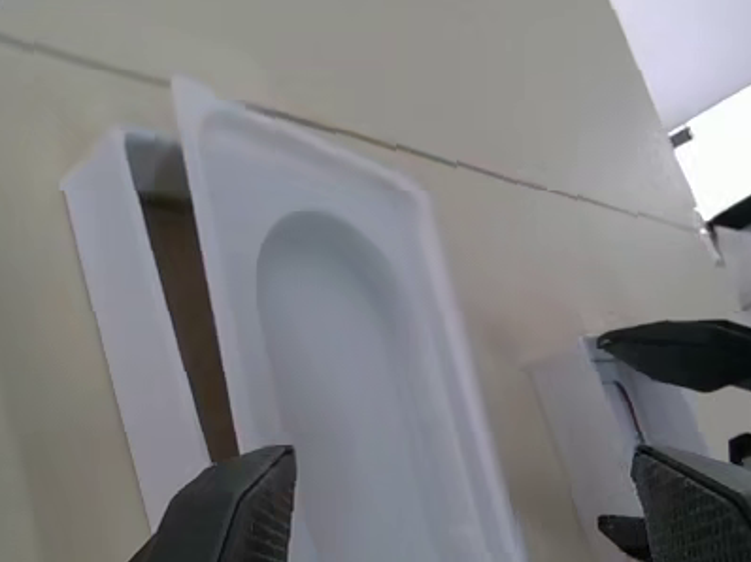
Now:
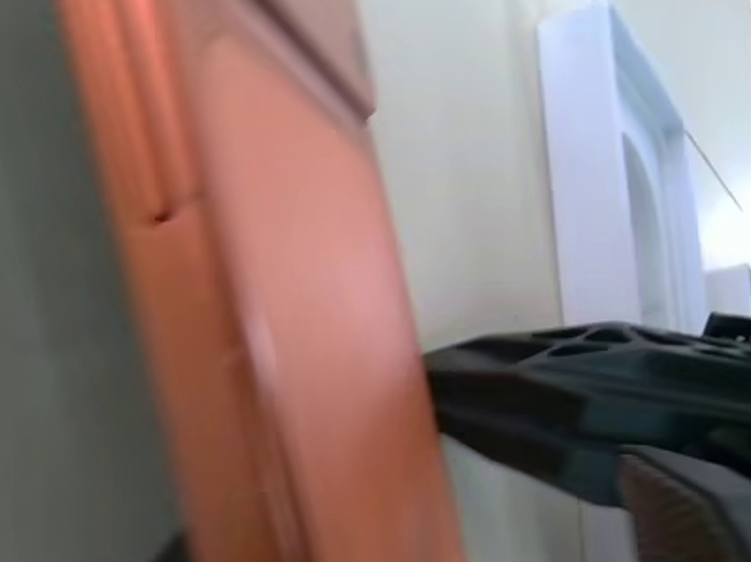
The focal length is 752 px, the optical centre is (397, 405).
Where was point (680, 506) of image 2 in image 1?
on the gripper
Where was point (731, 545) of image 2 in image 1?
on the gripper
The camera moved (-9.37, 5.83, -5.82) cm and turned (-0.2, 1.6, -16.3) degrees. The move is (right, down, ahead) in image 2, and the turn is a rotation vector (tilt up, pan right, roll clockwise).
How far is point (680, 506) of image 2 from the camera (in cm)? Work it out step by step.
Same point in image 1: it moves with the camera, so can't triangulate
Depth ≈ 8.1 cm
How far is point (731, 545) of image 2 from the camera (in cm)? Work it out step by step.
Same point in image 1: it moves with the camera, so can't triangulate
Depth ≈ 7.0 cm
